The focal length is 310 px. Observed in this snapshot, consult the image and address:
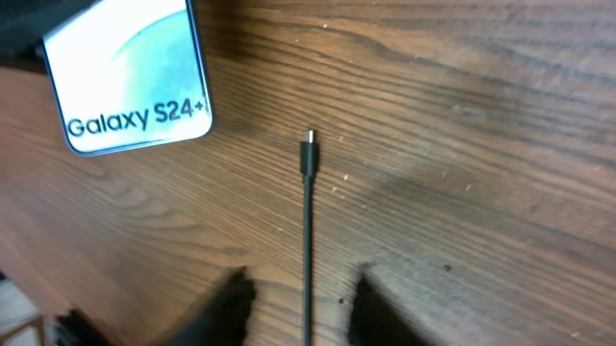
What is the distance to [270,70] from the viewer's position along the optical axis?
0.20 m

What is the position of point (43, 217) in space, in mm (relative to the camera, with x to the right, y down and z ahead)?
(-340, 60, 401)

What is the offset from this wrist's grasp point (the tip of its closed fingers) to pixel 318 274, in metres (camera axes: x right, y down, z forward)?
(0.009, 0.033, 0.110)

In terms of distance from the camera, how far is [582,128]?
0.13m

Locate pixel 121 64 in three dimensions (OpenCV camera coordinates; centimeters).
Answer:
(-8.4, -4.9, 14.2)

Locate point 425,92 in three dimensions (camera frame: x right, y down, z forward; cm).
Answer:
(6.1, -4.0, 15.7)

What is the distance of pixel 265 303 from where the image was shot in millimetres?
231

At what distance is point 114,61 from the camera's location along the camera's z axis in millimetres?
142

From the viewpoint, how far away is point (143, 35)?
0.14 meters

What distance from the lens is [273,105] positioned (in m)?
0.20

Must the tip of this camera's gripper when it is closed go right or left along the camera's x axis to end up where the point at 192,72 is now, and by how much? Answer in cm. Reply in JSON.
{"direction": "left", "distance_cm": 5.1}

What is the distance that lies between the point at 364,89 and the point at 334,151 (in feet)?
0.13

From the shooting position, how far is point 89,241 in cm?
35.1

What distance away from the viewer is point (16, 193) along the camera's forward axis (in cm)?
43.2

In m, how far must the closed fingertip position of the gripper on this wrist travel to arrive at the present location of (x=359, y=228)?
0.10

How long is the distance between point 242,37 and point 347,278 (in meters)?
0.17

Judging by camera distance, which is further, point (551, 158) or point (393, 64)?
point (393, 64)

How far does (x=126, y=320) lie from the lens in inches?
13.16

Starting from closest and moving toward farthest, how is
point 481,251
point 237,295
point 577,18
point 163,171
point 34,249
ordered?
point 237,295, point 577,18, point 481,251, point 163,171, point 34,249

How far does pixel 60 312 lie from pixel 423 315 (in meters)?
0.48

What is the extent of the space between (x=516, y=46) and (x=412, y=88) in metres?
0.05

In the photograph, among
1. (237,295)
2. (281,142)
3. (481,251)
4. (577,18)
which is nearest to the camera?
(237,295)

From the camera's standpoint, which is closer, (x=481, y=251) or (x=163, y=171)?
(x=481, y=251)

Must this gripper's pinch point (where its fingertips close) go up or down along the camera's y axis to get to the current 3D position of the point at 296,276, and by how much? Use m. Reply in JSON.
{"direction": "down", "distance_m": 0.037}

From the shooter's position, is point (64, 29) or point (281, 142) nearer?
point (64, 29)

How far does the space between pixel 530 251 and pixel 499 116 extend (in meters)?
0.07

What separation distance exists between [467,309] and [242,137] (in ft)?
0.56
